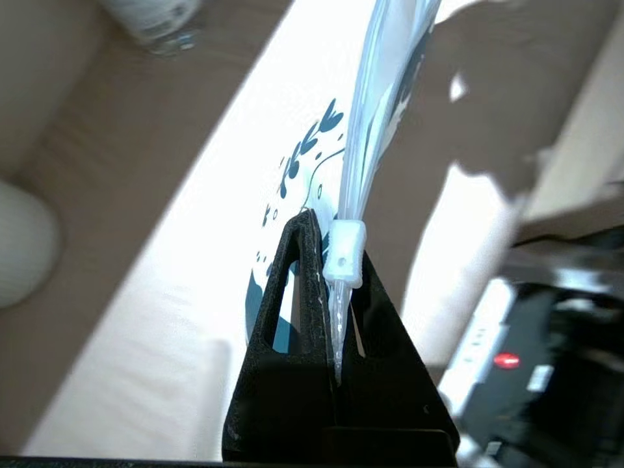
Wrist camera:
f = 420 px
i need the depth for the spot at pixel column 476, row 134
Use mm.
Around 270 mm.

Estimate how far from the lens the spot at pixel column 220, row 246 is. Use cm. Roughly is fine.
It's 28 cm away.

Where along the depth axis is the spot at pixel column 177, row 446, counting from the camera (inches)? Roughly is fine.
That's 10 in.

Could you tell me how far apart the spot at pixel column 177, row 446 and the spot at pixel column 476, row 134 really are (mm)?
264 mm or so.

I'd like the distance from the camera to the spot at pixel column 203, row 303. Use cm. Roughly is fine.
Approximately 27 cm.

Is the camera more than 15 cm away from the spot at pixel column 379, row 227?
yes

